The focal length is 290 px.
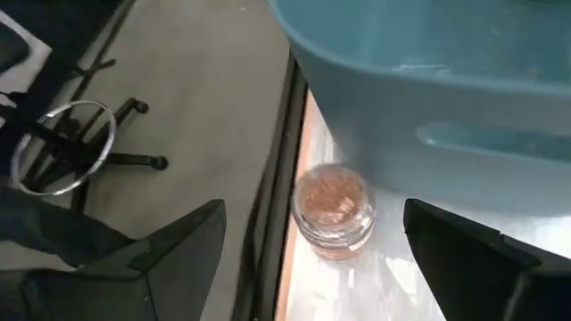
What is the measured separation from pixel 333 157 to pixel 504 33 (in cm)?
16.7

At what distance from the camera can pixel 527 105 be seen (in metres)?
0.076

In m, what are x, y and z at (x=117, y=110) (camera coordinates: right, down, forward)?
(-0.866, -0.261, 1.461)

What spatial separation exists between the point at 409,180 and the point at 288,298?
98mm

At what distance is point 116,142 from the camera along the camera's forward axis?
1.363 metres

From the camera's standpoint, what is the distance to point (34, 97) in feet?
4.763

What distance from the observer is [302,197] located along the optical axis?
14.0 cm

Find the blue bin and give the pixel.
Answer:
(464,80)

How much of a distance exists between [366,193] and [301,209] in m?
0.031

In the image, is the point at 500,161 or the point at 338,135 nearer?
the point at 500,161

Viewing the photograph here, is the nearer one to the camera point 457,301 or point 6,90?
point 457,301

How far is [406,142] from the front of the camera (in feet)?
0.381

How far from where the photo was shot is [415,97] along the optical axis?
8.6 centimetres

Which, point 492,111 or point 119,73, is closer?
point 492,111

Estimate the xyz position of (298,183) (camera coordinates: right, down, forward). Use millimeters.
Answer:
(5, 11, 145)

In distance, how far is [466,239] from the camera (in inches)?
2.93

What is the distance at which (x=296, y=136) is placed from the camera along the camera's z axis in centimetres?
23.0

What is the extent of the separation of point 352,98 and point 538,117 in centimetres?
5.1
